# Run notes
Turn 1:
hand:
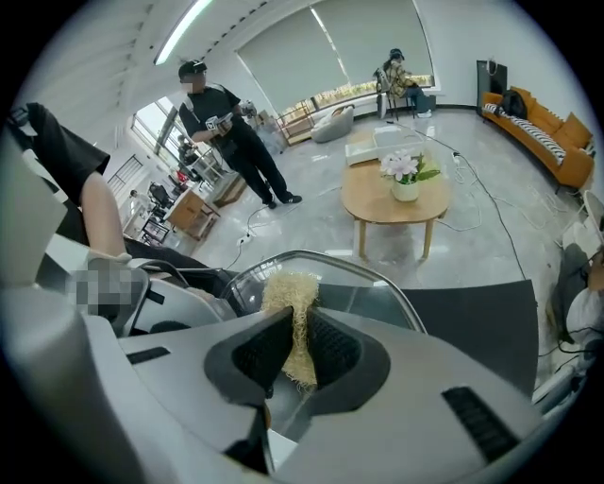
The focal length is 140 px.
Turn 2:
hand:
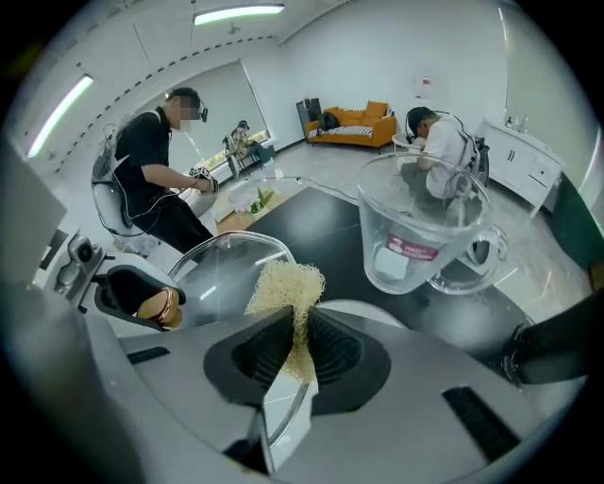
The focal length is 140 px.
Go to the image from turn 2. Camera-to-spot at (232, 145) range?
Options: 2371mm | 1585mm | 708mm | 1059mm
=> 2371mm
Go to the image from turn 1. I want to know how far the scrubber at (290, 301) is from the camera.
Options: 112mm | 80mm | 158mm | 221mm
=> 112mm
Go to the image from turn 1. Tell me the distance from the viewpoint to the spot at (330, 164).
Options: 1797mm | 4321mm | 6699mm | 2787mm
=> 1797mm
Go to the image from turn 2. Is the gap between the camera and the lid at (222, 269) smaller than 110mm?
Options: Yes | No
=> No
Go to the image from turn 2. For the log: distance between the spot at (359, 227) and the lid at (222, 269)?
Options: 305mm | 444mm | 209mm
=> 209mm
